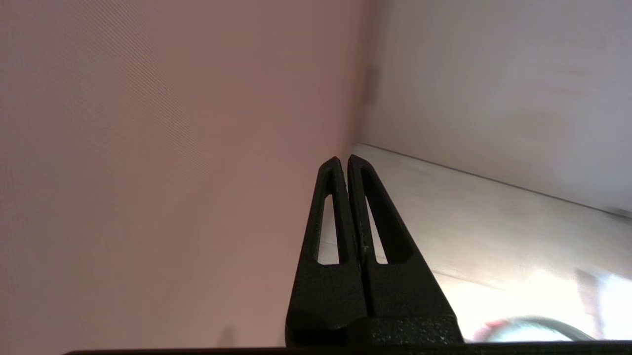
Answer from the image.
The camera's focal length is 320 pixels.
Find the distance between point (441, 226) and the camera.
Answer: About 104.1 centimeters from the camera.
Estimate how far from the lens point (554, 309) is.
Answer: About 86.5 centimeters from the camera.
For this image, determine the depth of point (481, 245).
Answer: Somewhere near 99.5 centimeters.
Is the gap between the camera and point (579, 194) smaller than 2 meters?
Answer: Yes.
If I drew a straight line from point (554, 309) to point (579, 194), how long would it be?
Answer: That's roughly 45.7 centimeters.
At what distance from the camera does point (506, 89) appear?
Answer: It's 93.9 centimeters away.
